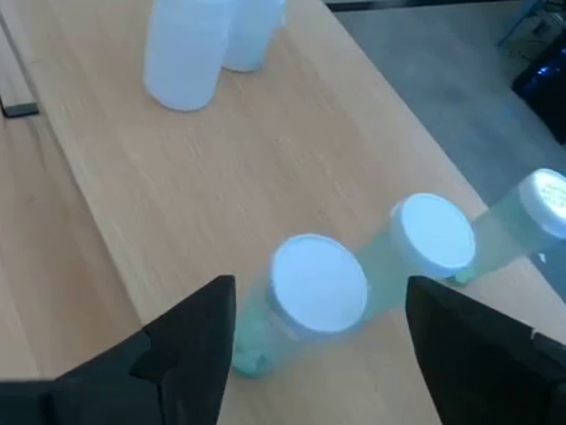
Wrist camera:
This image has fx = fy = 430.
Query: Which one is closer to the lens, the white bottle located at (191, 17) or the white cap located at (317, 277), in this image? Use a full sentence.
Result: Of the white bottle located at (191, 17) and the white cap located at (317, 277), the one in front from the camera's view is the white cap.
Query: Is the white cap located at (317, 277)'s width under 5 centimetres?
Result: Yes
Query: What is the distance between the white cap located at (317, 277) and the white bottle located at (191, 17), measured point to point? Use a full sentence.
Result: The white bottle located at (191, 17) lies at a distance from the white cap located at (317, 277) of about 12 centimetres.
